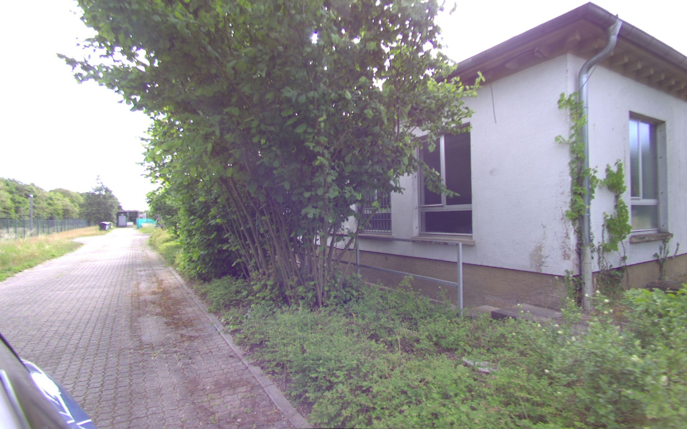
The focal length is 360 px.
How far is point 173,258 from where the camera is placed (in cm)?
1234

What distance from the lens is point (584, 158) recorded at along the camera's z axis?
207 inches

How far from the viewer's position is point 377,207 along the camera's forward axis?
15.1 ft

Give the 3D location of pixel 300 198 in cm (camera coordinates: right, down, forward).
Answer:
(-49, -19, 471)

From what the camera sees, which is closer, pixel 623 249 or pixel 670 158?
pixel 623 249

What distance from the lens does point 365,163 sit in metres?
4.55

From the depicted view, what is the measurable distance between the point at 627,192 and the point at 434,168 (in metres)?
3.25

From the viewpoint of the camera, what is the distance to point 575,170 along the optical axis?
17.5 feet

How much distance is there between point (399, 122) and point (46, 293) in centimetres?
838

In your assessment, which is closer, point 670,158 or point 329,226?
point 329,226

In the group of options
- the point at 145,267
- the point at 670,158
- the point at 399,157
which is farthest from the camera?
the point at 145,267

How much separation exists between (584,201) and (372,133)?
131 inches

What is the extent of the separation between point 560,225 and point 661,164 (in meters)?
3.80

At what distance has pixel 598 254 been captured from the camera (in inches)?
208

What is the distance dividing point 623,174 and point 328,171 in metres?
4.85

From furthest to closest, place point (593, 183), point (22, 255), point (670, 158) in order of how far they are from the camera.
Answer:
point (22, 255) > point (670, 158) > point (593, 183)

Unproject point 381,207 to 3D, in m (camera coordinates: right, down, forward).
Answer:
(0.56, -0.08, 4.57)

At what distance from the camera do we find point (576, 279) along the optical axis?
5.33m

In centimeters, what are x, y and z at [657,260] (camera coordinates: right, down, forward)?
(602, 86, 673)

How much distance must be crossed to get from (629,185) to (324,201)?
5.36m

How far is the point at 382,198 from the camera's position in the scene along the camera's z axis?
461cm

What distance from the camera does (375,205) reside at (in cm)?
445
